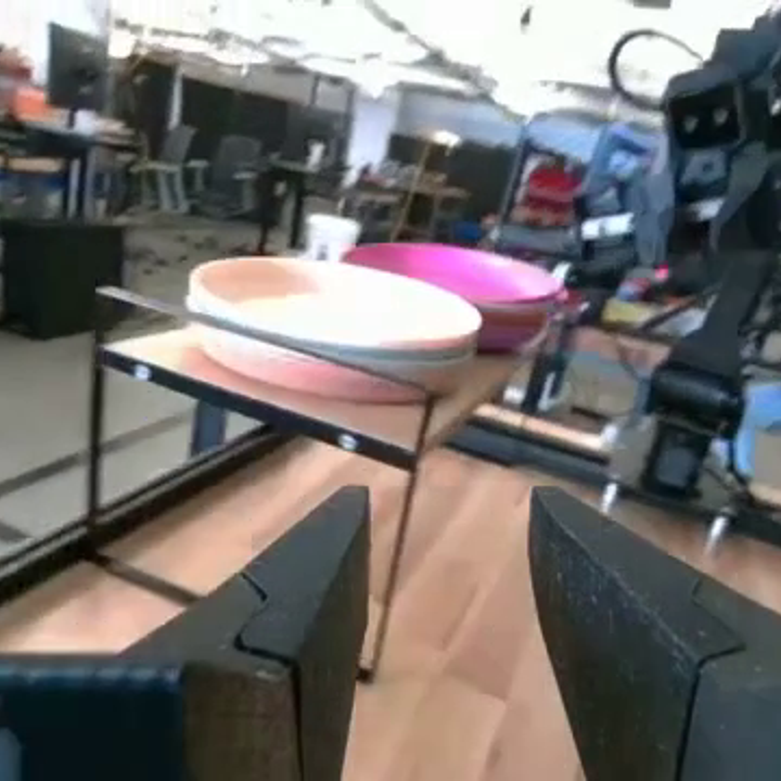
Q: How big is the sideways gap from the hand to the peach plate at pixel <335, 304>, and which way? Reply in plain English.
A: 5.2 cm to the left, roughly.
Q: Depth of the peach plate at pixel <335, 304> from the viewer? Reply in plain English.
A: Around 47.9 cm.
